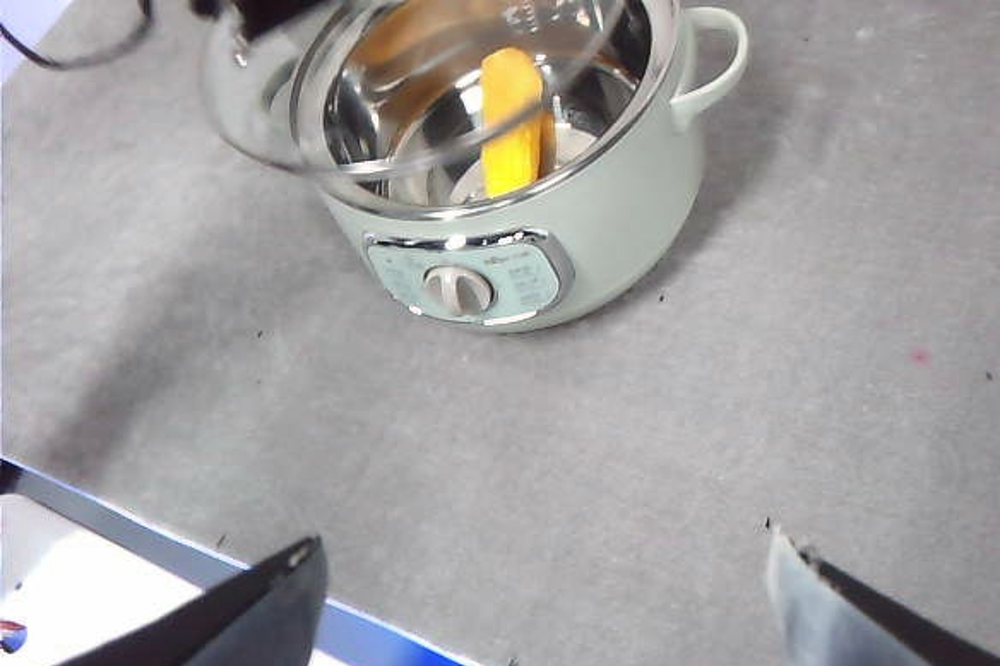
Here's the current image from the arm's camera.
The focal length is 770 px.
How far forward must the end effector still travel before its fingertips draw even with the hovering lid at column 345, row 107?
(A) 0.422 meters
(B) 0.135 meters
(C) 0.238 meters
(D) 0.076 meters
A
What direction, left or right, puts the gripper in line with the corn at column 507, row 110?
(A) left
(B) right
A
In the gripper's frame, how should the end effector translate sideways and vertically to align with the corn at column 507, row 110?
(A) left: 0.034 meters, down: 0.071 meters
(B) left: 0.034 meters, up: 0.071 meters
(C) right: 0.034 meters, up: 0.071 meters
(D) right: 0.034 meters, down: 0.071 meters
B
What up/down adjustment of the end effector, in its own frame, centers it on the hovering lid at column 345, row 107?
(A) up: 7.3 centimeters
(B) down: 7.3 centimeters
A
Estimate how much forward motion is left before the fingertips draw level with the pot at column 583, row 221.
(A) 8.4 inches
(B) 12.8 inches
B
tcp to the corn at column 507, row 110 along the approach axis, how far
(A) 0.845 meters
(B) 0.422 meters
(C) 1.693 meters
B
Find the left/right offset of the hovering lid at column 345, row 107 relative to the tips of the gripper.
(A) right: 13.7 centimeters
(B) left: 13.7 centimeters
B
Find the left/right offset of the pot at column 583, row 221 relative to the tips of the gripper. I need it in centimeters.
Right: 1.1 centimeters
